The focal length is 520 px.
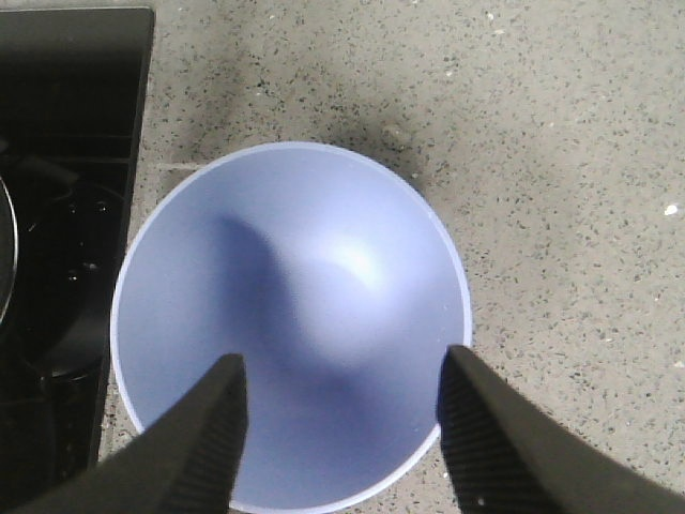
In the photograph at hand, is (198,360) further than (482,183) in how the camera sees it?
No

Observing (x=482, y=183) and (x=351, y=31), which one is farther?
(x=351, y=31)

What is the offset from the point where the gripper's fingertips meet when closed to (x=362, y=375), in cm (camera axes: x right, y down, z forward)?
(0.7, 3.3, 14.4)

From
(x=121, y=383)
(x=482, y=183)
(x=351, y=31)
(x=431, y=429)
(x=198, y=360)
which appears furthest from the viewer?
(x=351, y=31)

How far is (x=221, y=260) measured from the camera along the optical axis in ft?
0.866

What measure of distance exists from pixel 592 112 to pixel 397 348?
0.165m

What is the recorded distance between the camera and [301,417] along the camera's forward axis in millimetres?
265

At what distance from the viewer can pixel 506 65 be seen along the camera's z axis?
29.4cm

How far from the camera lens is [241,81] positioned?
0.314 m

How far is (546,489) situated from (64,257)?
306mm

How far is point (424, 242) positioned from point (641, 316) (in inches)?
4.97

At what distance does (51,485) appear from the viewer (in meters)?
0.284

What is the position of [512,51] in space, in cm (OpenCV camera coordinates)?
(9.3, -10.8, 29.5)

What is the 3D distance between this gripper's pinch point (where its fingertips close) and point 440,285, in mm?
110

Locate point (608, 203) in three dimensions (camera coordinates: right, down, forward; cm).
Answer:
(13.6, -2.2, 27.4)

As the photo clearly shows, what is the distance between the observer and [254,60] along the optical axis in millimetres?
315

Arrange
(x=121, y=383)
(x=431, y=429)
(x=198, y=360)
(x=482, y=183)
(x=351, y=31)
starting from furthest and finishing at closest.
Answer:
(x=351, y=31), (x=482, y=183), (x=198, y=360), (x=121, y=383), (x=431, y=429)

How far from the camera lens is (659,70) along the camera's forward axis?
283 millimetres

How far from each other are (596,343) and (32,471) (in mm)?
306

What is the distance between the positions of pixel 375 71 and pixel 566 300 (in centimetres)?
16.4

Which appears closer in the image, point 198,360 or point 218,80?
point 198,360

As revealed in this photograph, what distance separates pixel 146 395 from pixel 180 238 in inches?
2.75

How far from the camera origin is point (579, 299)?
0.879ft

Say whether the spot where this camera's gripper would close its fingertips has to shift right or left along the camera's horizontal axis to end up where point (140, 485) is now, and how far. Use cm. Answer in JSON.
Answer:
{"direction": "left", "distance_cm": 2.7}

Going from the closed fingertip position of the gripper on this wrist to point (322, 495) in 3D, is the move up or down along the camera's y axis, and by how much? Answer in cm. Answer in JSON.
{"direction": "down", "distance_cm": 6.5}

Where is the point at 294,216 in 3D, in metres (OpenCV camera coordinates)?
(-0.026, -0.015, 0.264)

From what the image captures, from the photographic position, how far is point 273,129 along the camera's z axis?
30.5cm
